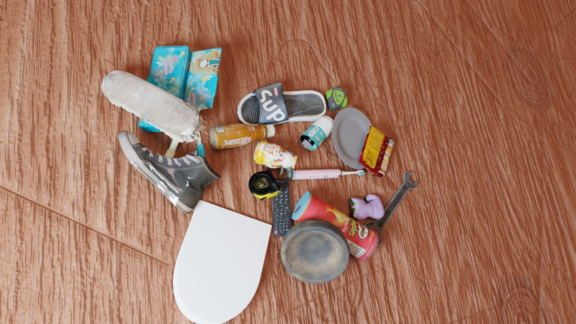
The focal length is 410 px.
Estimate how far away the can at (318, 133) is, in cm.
113.5
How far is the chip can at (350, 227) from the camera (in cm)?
105.4
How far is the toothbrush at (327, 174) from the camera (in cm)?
112.6
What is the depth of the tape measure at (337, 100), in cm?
120.5
